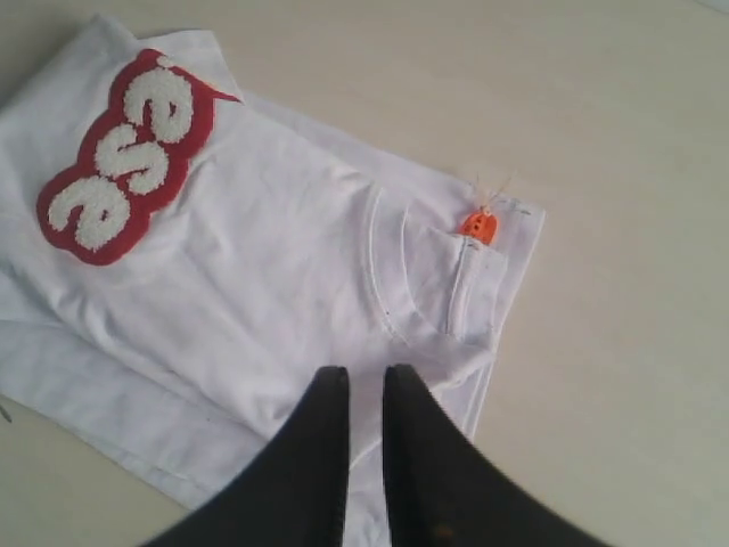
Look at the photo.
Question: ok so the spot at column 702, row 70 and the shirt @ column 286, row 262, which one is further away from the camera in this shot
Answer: spot at column 702, row 70

